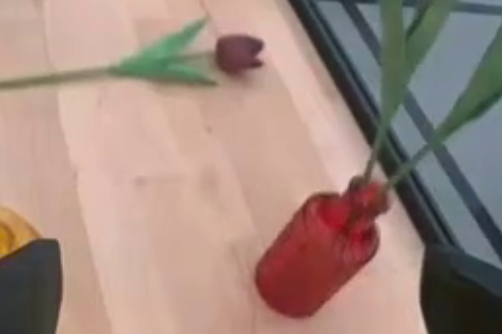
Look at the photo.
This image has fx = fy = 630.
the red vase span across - 0.056m.
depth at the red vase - 0.417m.
